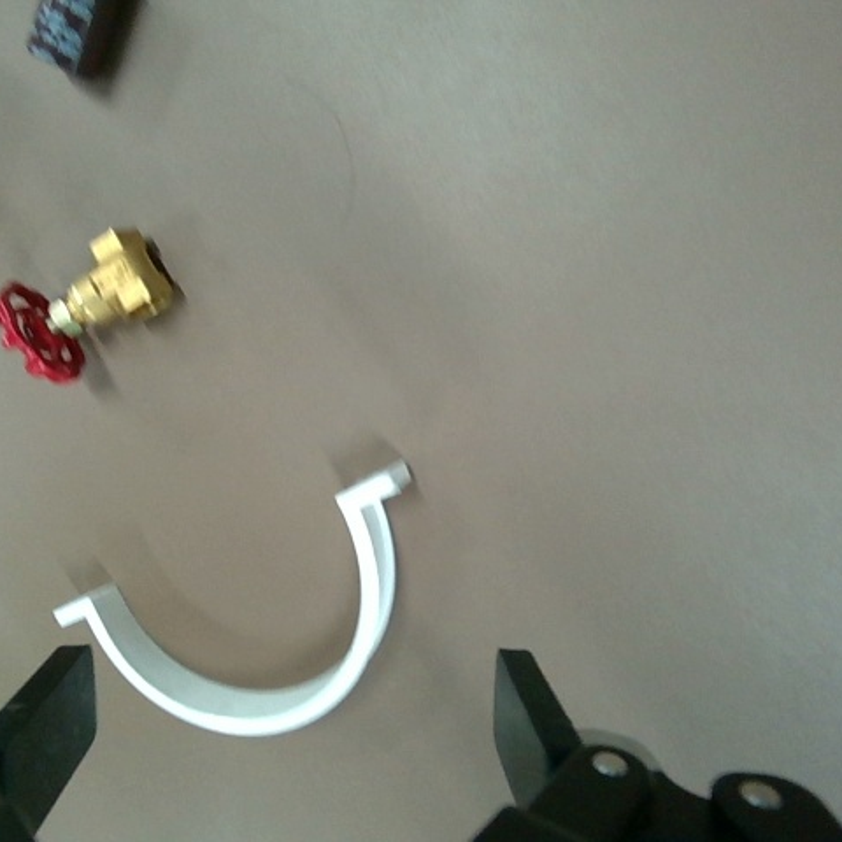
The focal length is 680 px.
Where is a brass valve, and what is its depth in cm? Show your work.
Position in the image: (127, 285)
Edges: (95, 241), (114, 319)
Size in pixels = sqrt((114 - 95)^2 + (319 - 241)^2) = 80 px
Physical size ≈ 3.5 cm
Distance from the camera = focal length * physical size / size in pixels = 680 * 3.5 / 80 = 29.8 cm
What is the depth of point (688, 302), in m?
0.24
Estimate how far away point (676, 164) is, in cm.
23.8
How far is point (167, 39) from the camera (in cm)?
29.4
